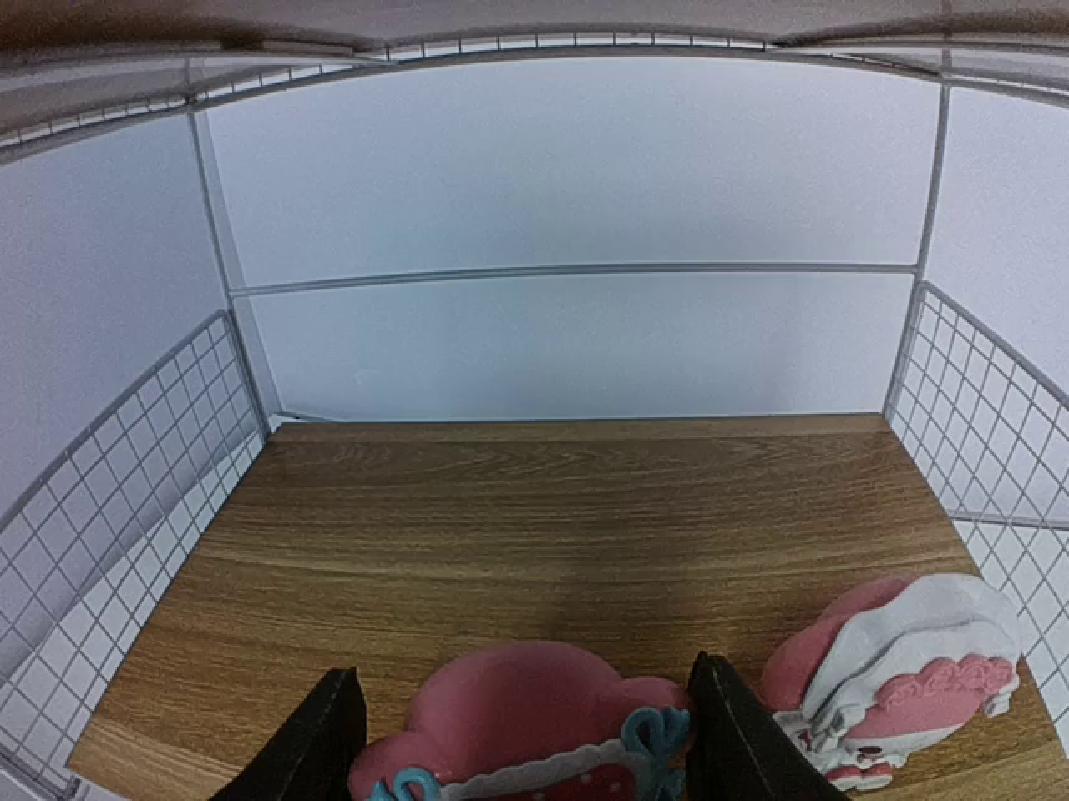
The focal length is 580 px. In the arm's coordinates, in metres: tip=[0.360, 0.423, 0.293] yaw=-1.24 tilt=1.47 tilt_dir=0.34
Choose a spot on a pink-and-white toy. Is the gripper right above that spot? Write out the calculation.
Pink-and-white toy: at (907, 654)
Going straight down, the gripper lands at: (519, 694)
Error right in the image ≈ 0.069 m
Error up in the image ≈ -0.010 m (as if seen from straight overhead; perspective puts the point's pixel above the landing spot)
Image right, in the arm's axes = (cos(yaw), sin(yaw)) = (cos(-1.24), sin(-1.24)) = (0.325, -0.946)
Image up, in the arm's axes = (-sin(yaw), cos(yaw)) = (0.946, 0.325)
Move = error right × image right + error up × image up = 0.069 × (0.325, -0.946) + (-0.010) × (0.946, 0.325) = (0.013, -0.069) m
Target = tip + move = (0.360, 0.423) + (0.013, -0.069) = (0.373, 0.354) m
Distance to move = √(0.013² + (-0.069)²) = 0.070 m
Lined up (within 0.02 m)? 0.070 ≥ 0.02, so no
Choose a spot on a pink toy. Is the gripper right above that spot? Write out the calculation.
Pink toy: at (518, 721)
Going straight down, the gripper lands at: (519, 694)
Error right in the image ≈ 0.001 m
Error up in the image ≈ -0.015 m
Image right, in the arm's axes = (cos(yaw), sin(yaw)) = (cos(-1.24), sin(-1.24)) = (0.325, -0.946)
Image up, in the arm's axes = (-sin(yaw), cos(yaw)) = (0.946, 0.325)
Move = error right × image right + error up × image up = 0.001 × (0.325, -0.946) + (-0.015) × (0.946, 0.325) = (-0.014, -0.006) m
Target = tip + move = (0.360, 0.423) + (-0.014, -0.006) = (0.346, 0.417) m
Distance to move = √((-0.014)² + (-0.006)²) = 0.015 m
Lined up (within 0.02 m)? 0.015 < 0.02, so yes
